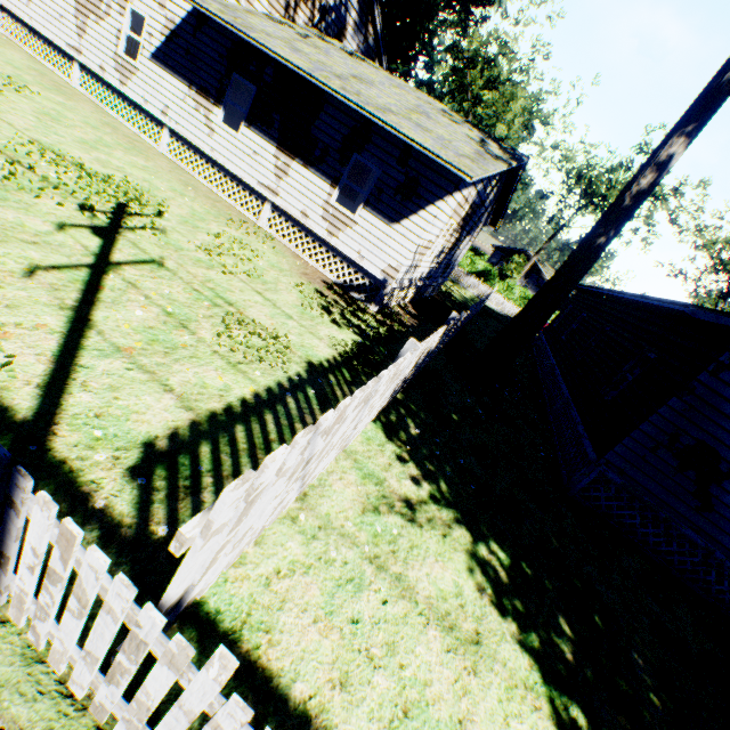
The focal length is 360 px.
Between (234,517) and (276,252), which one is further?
(276,252)

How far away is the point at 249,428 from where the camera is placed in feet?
15.7

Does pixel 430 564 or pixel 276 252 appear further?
pixel 276 252

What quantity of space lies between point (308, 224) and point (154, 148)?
712 centimetres

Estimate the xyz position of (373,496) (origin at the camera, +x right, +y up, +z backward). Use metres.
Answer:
(0.12, -1.81, -5.01)

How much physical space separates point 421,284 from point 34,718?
46.9 ft

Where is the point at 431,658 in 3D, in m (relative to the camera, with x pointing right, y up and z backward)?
(0.66, -2.91, -3.62)

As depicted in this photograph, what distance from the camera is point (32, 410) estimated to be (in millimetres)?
3469

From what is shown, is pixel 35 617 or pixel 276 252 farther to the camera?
pixel 276 252

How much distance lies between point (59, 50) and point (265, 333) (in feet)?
55.5

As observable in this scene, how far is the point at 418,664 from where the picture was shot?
3.50 m

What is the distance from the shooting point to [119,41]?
1300 cm

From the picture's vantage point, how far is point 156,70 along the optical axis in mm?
12695

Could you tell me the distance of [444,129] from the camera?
36.8 ft

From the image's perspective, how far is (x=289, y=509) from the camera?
4.12 meters

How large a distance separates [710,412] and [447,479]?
553 centimetres

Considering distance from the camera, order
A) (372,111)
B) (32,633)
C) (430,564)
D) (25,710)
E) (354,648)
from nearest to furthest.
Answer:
(25,710) < (32,633) < (354,648) < (430,564) < (372,111)

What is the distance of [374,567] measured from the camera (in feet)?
13.5

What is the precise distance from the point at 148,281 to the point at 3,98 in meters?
8.46

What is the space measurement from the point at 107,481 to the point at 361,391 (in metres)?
2.48

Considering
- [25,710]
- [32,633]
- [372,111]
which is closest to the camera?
[25,710]

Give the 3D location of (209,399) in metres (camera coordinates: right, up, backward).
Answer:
(-2.05, -0.46, -4.81)

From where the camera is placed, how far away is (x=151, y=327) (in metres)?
5.34
